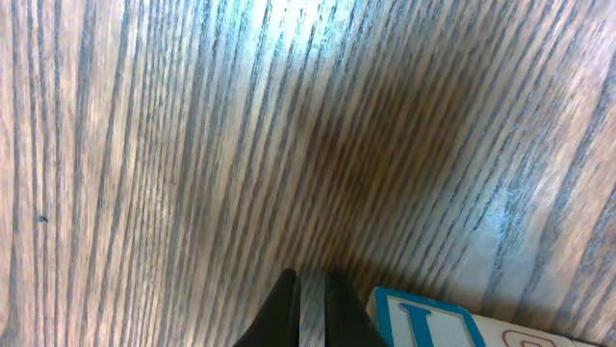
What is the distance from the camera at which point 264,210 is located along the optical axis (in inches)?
3.71

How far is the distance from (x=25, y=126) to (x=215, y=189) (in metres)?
0.064

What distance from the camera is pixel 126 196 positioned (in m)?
0.099

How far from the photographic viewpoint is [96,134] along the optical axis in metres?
0.094

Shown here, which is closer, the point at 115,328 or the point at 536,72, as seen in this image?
the point at 536,72

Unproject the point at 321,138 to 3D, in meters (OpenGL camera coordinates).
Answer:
(0.003, 0.010, -0.085)

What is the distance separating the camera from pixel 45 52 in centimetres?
8.9

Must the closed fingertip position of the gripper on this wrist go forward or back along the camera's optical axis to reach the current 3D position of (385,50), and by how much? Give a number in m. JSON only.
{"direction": "back", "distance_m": 0.019}

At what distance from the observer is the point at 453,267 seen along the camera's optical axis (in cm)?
9.2

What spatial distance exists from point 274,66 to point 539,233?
0.085 meters

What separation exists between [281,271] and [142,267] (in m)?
0.049

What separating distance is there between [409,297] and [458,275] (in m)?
0.016

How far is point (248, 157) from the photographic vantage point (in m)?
0.090

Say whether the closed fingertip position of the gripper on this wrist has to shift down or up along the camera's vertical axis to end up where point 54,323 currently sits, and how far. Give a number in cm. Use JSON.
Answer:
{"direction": "down", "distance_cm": 2.5}

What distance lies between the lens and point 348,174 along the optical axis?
3.44 inches

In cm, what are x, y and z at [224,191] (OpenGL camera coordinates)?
(-2.5, -0.5, -9.4)

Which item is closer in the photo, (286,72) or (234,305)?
(286,72)

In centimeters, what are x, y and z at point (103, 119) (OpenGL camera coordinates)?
(-6.1, 1.7, -9.2)

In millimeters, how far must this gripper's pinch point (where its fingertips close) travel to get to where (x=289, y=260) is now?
9

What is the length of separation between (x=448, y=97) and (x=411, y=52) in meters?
0.015

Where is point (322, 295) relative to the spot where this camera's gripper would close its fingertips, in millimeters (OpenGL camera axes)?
(5, -5, -6)

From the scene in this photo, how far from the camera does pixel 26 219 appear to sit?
4.26 inches

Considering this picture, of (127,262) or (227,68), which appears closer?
(227,68)

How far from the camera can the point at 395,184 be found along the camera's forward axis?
0.087 meters
